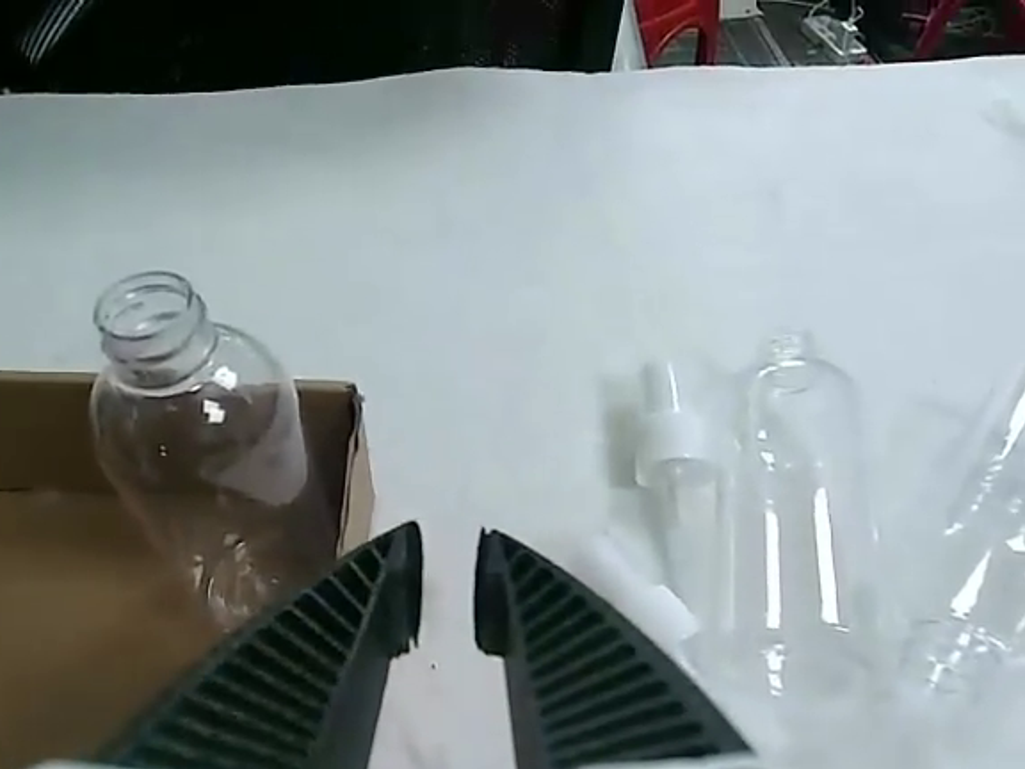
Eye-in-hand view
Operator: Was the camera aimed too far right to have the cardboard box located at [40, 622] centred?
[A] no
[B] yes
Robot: B
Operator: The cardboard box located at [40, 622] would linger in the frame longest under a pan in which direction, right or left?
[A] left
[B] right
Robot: A
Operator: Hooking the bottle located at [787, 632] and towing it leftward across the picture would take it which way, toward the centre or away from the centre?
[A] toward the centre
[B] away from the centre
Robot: A
